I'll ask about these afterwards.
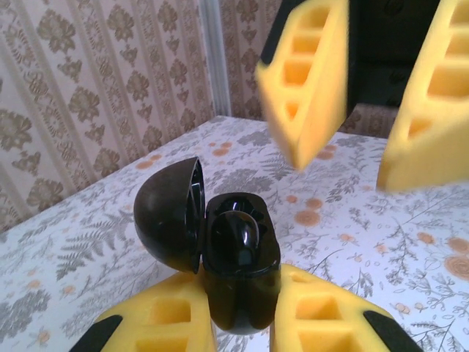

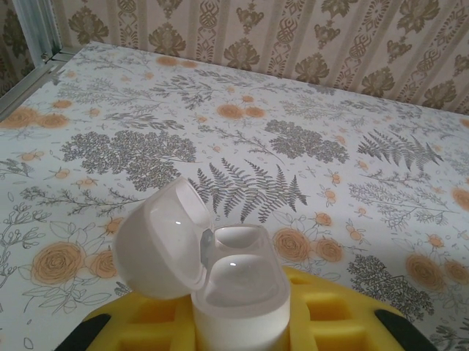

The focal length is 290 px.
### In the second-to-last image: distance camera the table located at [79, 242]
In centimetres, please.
45.7

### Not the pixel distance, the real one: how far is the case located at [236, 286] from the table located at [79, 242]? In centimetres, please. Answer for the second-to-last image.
47.4

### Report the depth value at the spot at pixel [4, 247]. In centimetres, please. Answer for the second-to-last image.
46.6

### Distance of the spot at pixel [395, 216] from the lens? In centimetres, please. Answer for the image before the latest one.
43.4

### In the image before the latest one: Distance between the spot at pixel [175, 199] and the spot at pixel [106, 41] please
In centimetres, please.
65.5

